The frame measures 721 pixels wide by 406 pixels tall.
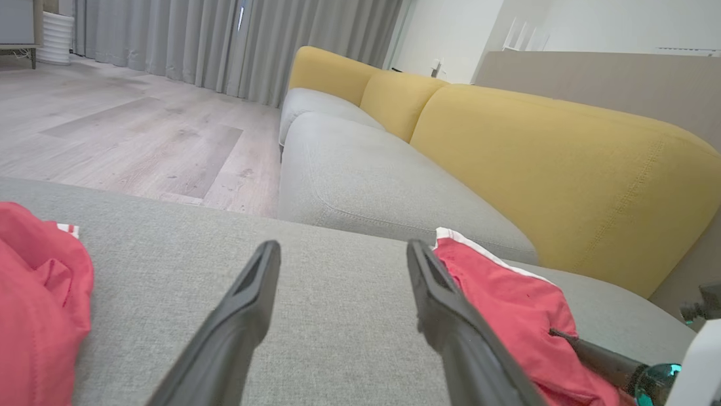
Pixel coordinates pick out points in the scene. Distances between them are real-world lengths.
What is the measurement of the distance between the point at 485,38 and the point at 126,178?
1.833 m

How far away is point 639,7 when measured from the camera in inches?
51.55

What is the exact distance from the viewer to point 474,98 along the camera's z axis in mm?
1278

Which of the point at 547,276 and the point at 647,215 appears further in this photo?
the point at 647,215

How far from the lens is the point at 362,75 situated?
2638 mm

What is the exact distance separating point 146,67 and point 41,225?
141.29 inches

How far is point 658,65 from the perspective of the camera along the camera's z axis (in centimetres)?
95.6

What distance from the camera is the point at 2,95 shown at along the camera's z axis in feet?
4.628

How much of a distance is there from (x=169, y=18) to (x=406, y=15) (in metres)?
2.188

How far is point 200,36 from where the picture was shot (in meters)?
3.004

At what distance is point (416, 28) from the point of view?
9.099ft

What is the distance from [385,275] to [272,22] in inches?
134.82

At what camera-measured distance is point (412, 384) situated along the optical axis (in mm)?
209

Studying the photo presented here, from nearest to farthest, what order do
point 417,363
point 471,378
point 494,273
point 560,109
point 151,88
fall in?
point 471,378 → point 417,363 → point 494,273 → point 560,109 → point 151,88

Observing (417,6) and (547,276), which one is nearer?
(547,276)

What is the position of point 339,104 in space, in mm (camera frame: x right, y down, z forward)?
(-136, -634, 2120)

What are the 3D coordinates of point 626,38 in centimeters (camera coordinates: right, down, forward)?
(106.4, -66.0, 134.1)

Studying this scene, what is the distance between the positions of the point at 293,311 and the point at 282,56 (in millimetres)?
3454

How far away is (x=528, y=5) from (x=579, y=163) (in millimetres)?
1389

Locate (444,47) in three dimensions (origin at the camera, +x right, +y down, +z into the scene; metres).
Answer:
(0.557, -1.032, 2.230)

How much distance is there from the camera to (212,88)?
319.7cm

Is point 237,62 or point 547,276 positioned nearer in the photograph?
point 547,276

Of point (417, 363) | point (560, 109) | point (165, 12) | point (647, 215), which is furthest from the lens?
point (165, 12)
